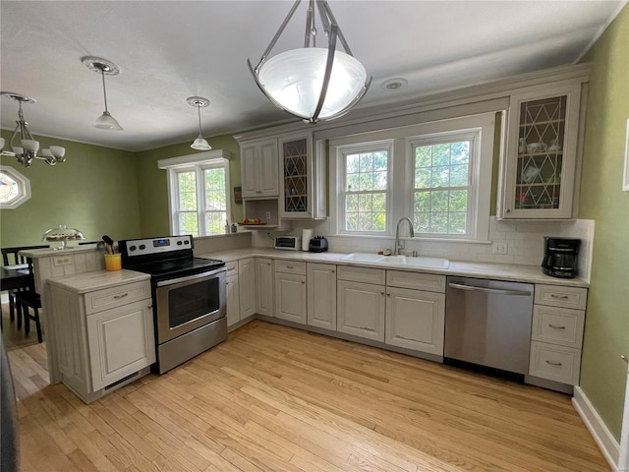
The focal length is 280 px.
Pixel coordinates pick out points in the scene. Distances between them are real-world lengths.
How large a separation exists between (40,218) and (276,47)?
473 centimetres

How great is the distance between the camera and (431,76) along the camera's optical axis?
2.52 metres

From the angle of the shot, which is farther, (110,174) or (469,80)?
(110,174)

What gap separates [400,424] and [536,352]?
47.7 inches

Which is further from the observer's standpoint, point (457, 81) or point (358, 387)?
point (457, 81)

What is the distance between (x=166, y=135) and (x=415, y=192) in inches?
155

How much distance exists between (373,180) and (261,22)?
1980 millimetres

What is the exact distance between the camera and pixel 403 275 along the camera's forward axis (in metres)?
2.56

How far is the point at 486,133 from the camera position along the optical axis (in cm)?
265

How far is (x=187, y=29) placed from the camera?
6.11 ft

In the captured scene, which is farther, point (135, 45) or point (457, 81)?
point (457, 81)

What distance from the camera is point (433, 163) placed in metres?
2.98

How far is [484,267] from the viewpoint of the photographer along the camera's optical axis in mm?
2463

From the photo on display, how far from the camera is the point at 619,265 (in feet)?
5.20

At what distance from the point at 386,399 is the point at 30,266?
3707 mm

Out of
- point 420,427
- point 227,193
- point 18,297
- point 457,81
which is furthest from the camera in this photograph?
point 227,193

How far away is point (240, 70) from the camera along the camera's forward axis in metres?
2.40

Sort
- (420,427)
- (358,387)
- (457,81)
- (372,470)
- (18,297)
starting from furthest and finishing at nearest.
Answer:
(18,297) → (457,81) → (358,387) → (420,427) → (372,470)

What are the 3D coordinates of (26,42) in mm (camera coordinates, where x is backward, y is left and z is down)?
(-1974, 2048, -1371)

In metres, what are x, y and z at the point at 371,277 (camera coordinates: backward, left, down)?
(-2.71, -0.56, 0.41)

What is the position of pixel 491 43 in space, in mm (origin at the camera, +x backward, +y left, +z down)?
(-2033, -1297, -1405)

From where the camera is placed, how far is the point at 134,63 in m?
2.26

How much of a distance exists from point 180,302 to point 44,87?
8.04ft
